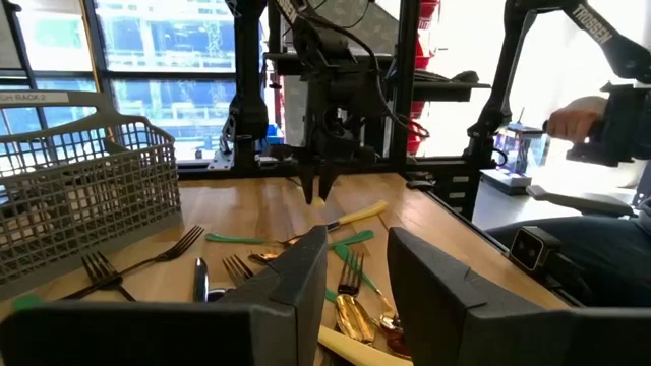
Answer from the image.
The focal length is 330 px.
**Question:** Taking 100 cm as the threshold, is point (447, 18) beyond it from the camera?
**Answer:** yes

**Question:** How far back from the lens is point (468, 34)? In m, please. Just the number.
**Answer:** 2.509

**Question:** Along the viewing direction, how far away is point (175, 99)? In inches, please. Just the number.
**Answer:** 113.3

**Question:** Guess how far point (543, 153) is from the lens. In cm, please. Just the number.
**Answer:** 242.9

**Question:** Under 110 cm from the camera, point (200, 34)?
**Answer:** no

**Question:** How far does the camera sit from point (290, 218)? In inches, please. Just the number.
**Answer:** 22.1

